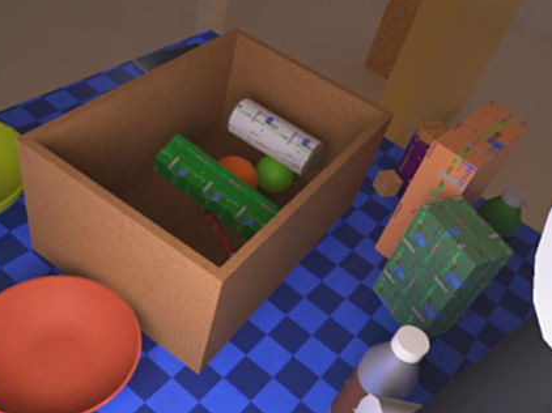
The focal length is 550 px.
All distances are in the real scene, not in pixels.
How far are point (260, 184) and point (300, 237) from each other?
0.556 feet

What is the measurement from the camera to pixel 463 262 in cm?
59.6

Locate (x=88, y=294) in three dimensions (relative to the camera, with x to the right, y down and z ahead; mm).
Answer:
(-208, 97, 598)

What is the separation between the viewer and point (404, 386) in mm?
496

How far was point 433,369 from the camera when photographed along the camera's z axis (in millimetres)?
672

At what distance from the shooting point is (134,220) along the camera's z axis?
507 millimetres

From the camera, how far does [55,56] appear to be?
2242 mm

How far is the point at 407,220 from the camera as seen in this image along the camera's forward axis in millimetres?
739

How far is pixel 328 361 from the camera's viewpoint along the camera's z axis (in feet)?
2.119

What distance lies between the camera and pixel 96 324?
0.596 metres

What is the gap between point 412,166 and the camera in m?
0.878

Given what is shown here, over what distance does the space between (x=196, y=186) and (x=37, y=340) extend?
0.255 meters

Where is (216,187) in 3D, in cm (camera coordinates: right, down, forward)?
(-7.4, -2.3, 68.9)

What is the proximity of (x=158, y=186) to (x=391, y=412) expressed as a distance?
482mm

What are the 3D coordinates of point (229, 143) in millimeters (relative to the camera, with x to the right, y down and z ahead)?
(-75, -101, 890)
